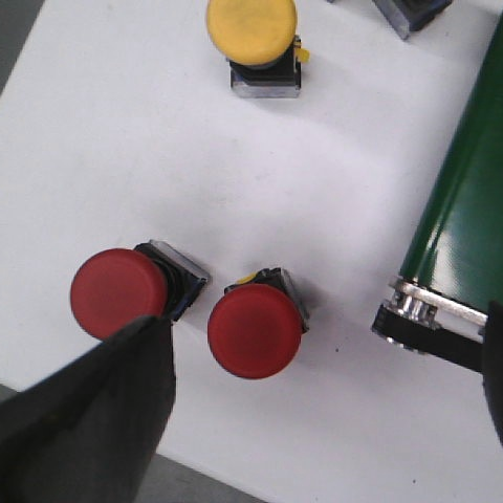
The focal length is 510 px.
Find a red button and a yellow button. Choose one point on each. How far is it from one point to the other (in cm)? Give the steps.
Red button: pixel (118, 287), depth ≈ 21.1 cm
Yellow button: pixel (250, 30), depth ≈ 21.3 cm
Difference across the image ≈ 11.9 cm
Depth difference = 21.3 - 21.1 = 0.2 cm
Total distance = √(difference across the image² + depth difference²) = √(11.9² + 0.2²) = 11.9 cm
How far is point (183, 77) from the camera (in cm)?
28.8
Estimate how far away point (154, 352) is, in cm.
10.3
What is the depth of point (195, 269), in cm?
27.3
